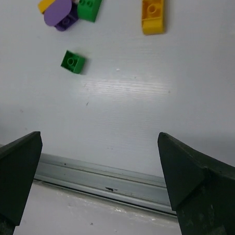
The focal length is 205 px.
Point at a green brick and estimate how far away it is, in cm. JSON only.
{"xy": [90, 5], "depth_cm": 34.0}
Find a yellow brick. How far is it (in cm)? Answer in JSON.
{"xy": [153, 11], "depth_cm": 30.8}
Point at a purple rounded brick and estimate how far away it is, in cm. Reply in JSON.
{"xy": [60, 14], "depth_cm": 35.3}
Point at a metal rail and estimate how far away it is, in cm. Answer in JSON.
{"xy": [107, 175], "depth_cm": 36.7}
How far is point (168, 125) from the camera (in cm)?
31.7
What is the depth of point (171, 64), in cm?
31.1
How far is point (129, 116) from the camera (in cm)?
34.2
